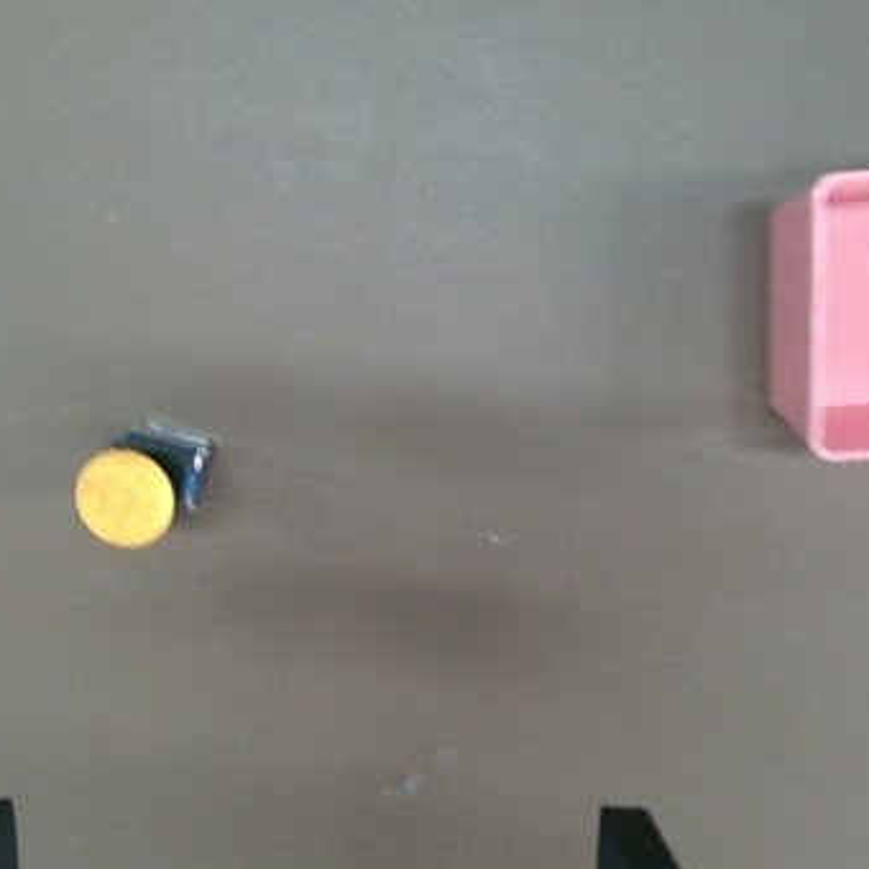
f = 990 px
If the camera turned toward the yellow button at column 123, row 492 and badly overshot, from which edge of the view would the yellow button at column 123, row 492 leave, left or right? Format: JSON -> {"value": "right"}
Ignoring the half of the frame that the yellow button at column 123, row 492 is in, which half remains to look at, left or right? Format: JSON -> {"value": "right"}
